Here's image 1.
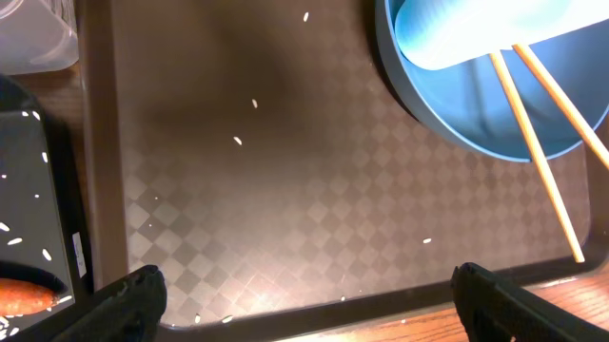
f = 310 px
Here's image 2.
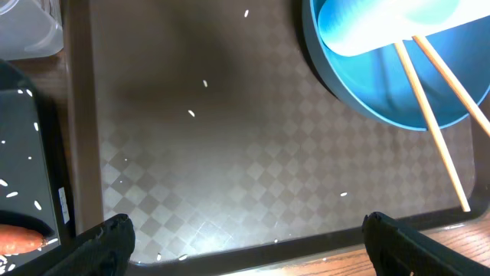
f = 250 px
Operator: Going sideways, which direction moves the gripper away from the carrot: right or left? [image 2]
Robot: Right.
